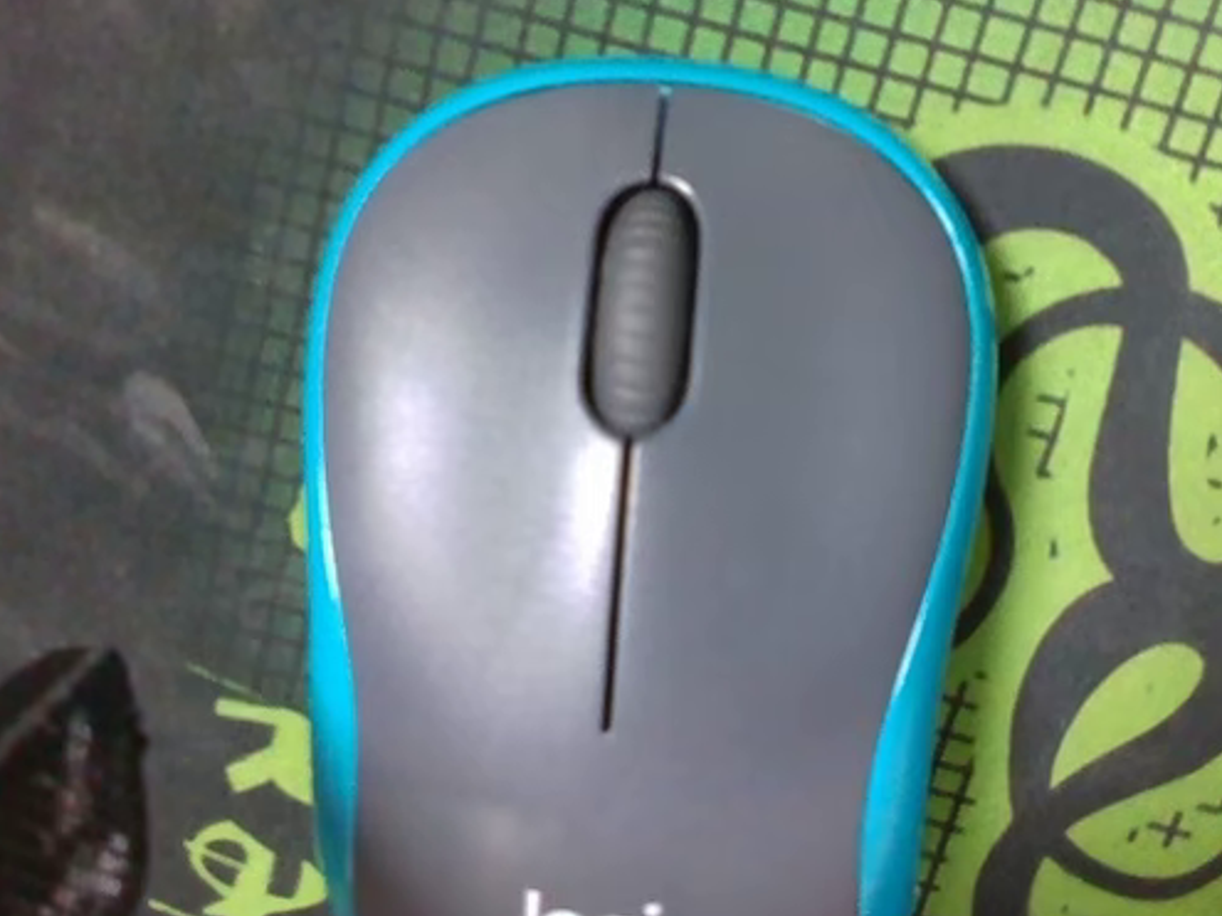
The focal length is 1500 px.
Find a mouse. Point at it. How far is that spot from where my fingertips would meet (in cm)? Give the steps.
Where the fingertips would meet: at (690, 741), depth ≈ 12.0 cm
Mouse: at (650, 346), depth ≈ 11.3 cm
Ahead = object depth - fingertip depth = 11.3 - 12.0 = -0.7 cm
Right of the fingertips ≈ -0.3 cm
Down from the fingertips ≈ -3.1 cm
Straight-line distance = sqrt(ahead^2 + right^2 + down^2) = sqrt((-0.7)^2 + (-0.3)^2 + (-3.1)^2) = 3.2 cm
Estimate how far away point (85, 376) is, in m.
0.14
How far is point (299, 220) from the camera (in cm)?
13.8
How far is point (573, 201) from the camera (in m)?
0.11
